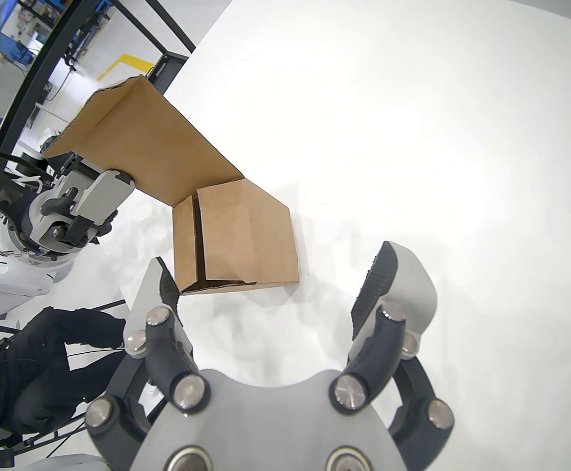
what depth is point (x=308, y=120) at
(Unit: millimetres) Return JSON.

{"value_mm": 261}

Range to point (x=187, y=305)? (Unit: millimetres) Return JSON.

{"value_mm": 285}

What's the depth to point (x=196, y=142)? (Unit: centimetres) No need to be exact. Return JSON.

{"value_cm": 14}

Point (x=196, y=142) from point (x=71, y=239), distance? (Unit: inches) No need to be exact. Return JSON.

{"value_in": 5}

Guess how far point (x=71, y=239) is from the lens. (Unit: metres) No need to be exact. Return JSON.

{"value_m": 0.17}

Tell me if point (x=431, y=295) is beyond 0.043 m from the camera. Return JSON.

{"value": true}

